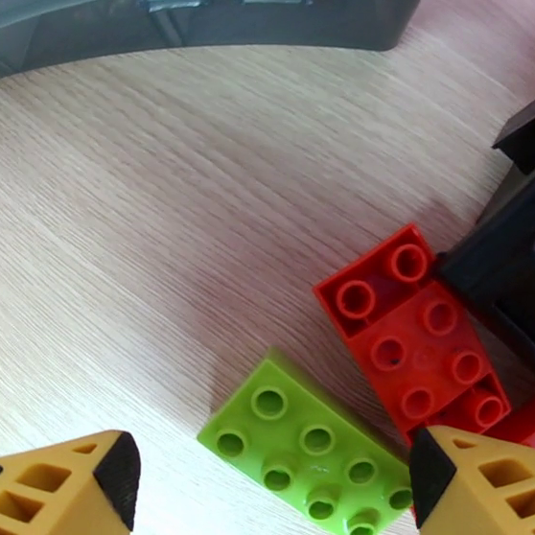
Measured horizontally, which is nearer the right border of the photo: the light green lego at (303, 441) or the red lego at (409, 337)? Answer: the red lego
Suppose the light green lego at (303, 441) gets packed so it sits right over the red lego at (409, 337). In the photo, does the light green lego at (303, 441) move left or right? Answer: right
